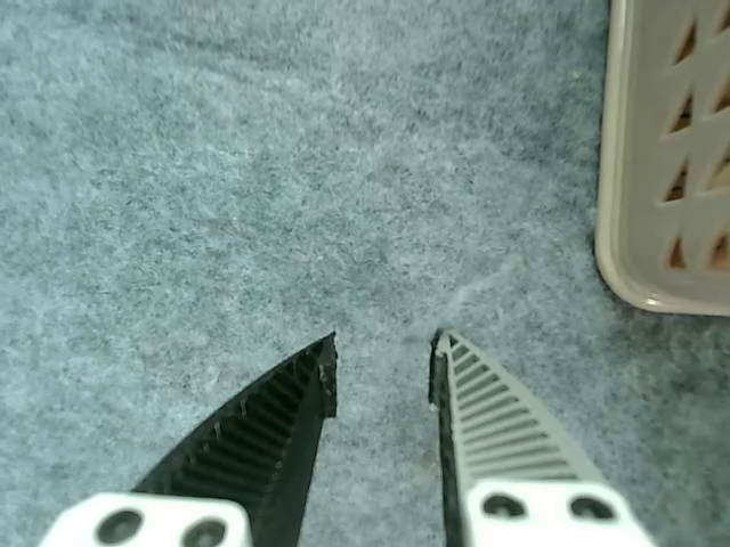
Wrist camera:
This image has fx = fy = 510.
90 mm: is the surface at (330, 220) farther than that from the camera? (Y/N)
Y.
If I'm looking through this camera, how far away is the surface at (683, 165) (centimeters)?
Approx. 11.2 cm.
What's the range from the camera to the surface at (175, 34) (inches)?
Approx. 5.9 in.
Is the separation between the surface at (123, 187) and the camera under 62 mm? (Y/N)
N.
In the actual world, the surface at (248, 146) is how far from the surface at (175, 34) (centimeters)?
Approx. 3.9 cm.
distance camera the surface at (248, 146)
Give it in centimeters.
Approx. 15.0 cm.
